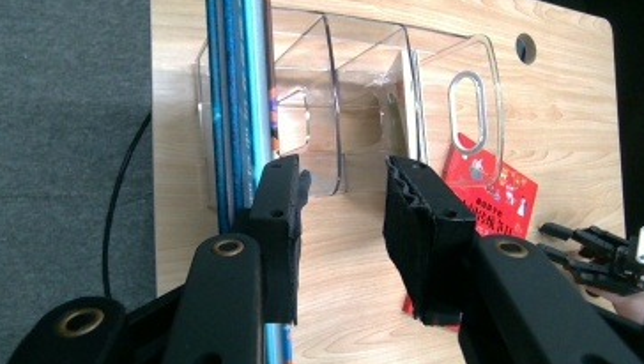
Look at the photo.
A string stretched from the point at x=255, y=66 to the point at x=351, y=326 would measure 0.371 m.
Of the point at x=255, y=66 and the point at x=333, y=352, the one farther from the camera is the point at x=333, y=352.
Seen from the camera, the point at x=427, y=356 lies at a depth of 0.493 m.
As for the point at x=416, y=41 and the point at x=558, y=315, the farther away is the point at x=416, y=41.
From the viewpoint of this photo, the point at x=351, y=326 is 0.443 m away.
